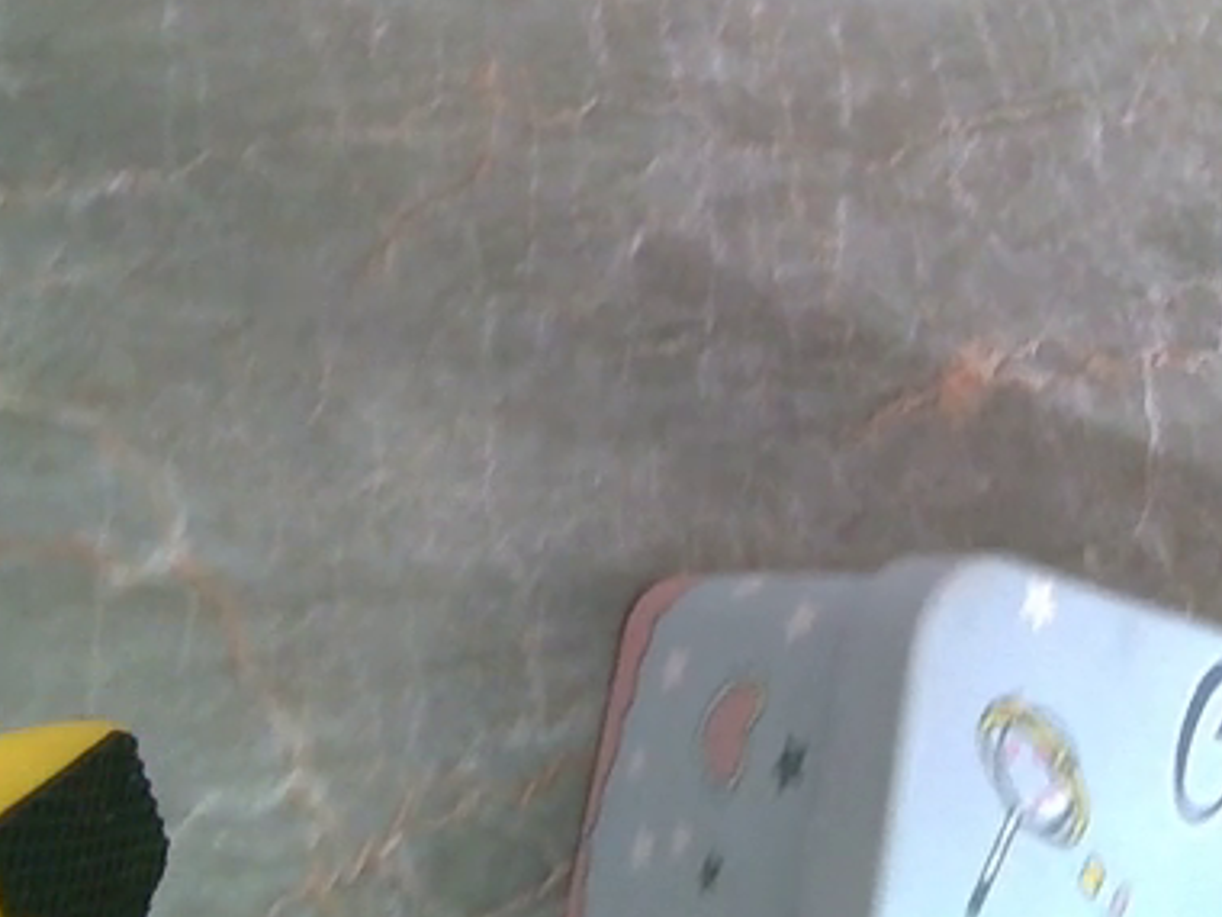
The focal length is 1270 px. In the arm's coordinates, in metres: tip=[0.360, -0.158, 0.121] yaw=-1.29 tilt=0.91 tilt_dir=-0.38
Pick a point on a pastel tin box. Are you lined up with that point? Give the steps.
Pastel tin box: pixel (979, 822)
Going straight down, the gripper lands at: (306, 702)
Offset right in the image ~ 0.057 m
Offset up in the image ~ -0.012 m
Image right, in the arm's axes = (cos(yaw), sin(yaw)) = (cos(-1.29), sin(-1.29)) = (0.277, -0.961)
Image up, in the arm's axes = (-sin(yaw), cos(yaw)) = (0.961, 0.277)
Move = offset right * image right + offset up * image up = 0.057 * (0.277, -0.961) + (-0.012) * (0.961, 0.277) = (0.004, -0.058) m
Target = tip + move = (0.360, -0.158) + (0.004, -0.058) = (0.364, -0.216) m
Length of the move = sqrt(0.004**2 + (-0.058)**2) = 0.058 m
Lined up (within 0.02 m)? 0.058 >= 0.02, so no
